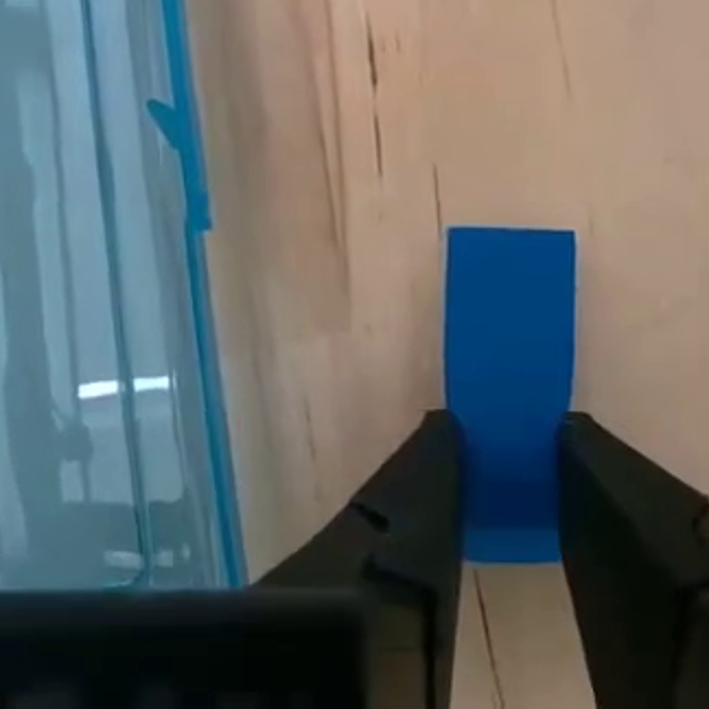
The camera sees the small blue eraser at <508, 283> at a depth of 9 cm.
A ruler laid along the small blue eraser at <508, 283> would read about 4 cm.
